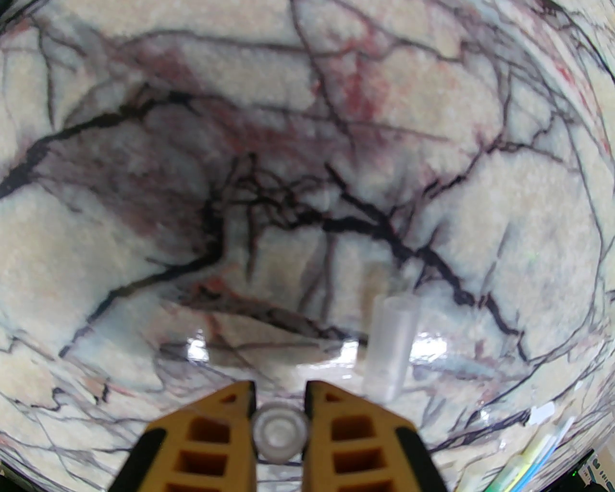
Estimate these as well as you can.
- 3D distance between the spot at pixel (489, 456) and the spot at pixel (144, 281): 0.226 m.
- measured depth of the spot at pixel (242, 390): 0.081 m.
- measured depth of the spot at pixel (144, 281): 0.094 m.
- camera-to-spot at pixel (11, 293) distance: 0.095 m.
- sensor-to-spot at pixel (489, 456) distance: 0.131 m.
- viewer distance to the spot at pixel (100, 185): 0.086 m.
